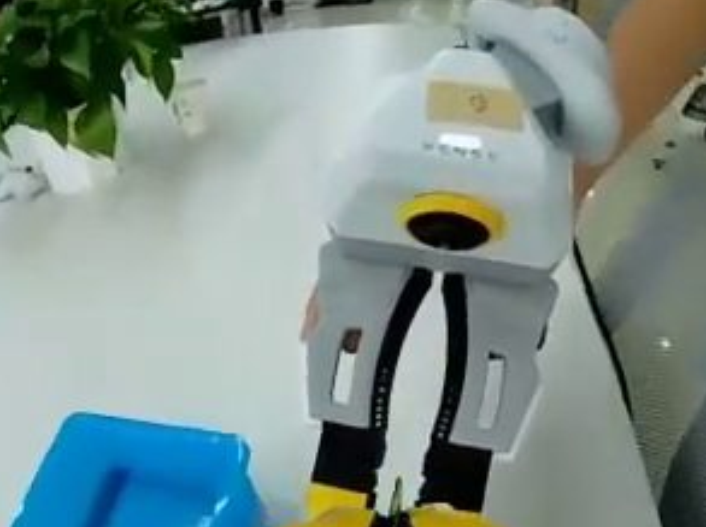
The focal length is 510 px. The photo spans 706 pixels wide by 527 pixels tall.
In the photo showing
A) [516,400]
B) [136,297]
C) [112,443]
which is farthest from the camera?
[136,297]

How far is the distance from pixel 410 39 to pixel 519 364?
136.4cm

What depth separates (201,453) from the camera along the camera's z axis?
0.256m

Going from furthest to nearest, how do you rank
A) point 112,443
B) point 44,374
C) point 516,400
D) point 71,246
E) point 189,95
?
point 189,95 > point 71,246 > point 44,374 > point 112,443 > point 516,400

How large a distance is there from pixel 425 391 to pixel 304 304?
0.133m

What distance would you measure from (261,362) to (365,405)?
21.1 centimetres

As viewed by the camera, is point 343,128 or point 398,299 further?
point 343,128

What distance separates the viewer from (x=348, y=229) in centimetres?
15.5

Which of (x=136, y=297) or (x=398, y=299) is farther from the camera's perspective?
(x=136, y=297)

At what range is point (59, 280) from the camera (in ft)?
1.558

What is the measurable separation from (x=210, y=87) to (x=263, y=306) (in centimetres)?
80.9

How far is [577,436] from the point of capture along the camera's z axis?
0.283 m

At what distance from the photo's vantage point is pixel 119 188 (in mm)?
651

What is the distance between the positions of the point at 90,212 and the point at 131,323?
0.883ft

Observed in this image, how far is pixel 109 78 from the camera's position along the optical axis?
54.9cm

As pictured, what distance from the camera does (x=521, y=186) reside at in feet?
0.404

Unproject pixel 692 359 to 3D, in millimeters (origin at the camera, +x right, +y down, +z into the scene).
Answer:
(234, 66, 289)

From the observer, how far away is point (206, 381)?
350 mm

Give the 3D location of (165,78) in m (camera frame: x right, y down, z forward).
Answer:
(-0.260, -0.255, 0.630)

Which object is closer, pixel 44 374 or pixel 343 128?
pixel 44 374

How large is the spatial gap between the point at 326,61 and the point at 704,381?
3.618ft

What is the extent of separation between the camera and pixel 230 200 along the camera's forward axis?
58.0 centimetres

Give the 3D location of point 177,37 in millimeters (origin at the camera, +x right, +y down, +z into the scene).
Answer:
(-234, -299, 594)
